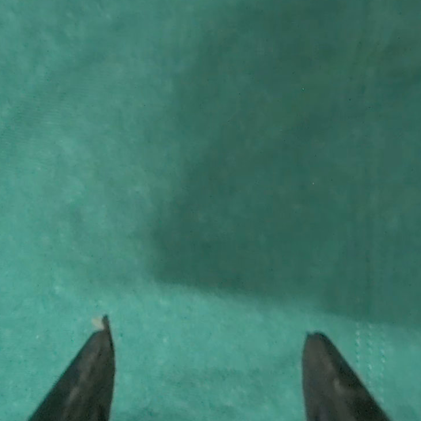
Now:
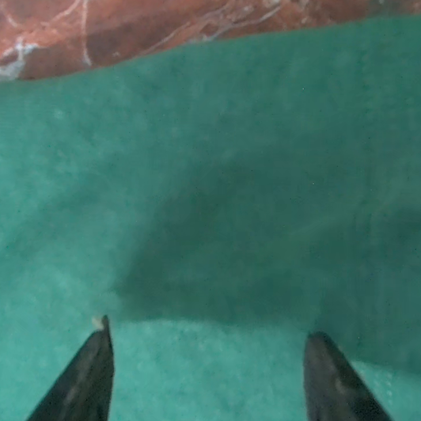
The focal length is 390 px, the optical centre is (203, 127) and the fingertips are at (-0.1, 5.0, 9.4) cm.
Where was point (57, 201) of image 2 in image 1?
[64, 67]
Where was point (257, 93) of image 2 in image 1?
out of view
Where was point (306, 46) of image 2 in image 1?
out of view
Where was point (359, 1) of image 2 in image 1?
out of view
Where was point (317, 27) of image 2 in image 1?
out of view
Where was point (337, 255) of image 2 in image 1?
[334, 118]
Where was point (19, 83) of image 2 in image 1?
out of view
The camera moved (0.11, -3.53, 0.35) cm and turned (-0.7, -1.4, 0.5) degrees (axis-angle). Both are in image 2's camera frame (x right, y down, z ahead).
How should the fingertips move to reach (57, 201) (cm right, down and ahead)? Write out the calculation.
Match in image 1: (64, 67)
Lens distortion: small
With the camera's turn undone = (64, 67) rotated by (0.7, 1.4, -0.5) degrees = (74, 64)
Shift in y = 64 − 201 = -137 px
Pixels from centre = 64 − 127 = -63 px
Depth = (focal length × move down − pixels from centre × move ahead) / shift = (390 × (-3.53) − (-63) × 0.35) / (-137) = (-1376.7 − (-22.05)) / (-137) = -1354.65 / (-137) = 9.9 cm
Right of the camera = (x − centre x) × depth / focal length = (57 − 203) × 9.9 / 390 = -3.7 cm
Down from the camera = (y − centre y) × depth / focal length = (201 − 127) × 9.9 / 390 = 1.9 cm
From the fingertips = (right, down, depth) − fingertips = (-3.7, 1.9, 9.9) − (-0.1, 5.0, 9.4) = (-3.6, -3.1, 0.5) cm
Between the fingers? no
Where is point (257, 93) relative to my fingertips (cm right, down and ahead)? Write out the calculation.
Match in image 1: out of view, so can't triangulate
Depth by eye ≈ 9.3 cm
Right of the camera = (x − centre x) × depth / focal length = (257 − 203) × 9.3 / 390 = 1.3 cm
Down from the camera = (y − centre y) × depth / focal length = (93 − 127) × 9.3 / 390 = -0.8 cm
From the fingertips = (right, down, depth) − fingertips = (1.3, -0.8, 9.3) − (-0.1, 5.0, 9.4) = (1.4, -5.8, -0.1) cm
Between the fingers? no
